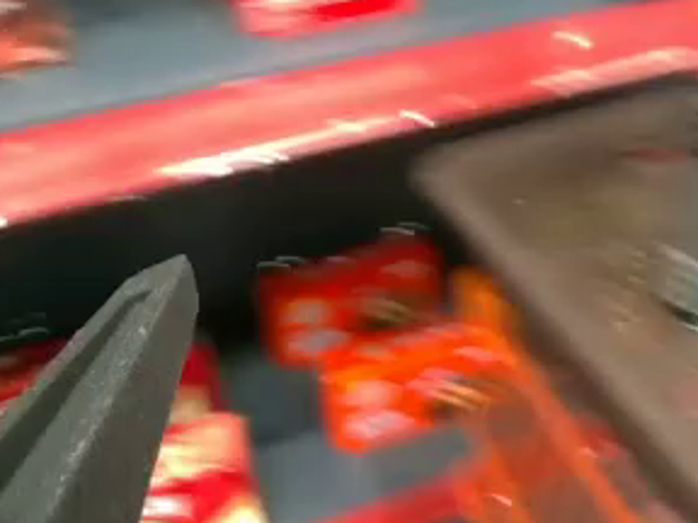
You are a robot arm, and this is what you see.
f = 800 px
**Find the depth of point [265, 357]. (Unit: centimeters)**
Somewhere near 71.6cm.

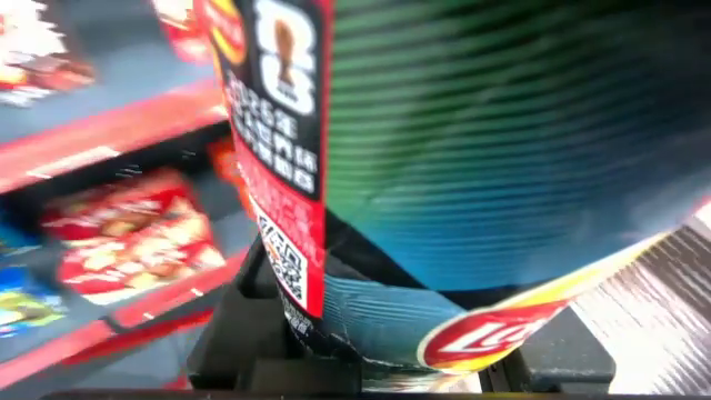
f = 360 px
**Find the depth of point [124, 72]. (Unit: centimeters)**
Somewhere near 42.1cm.

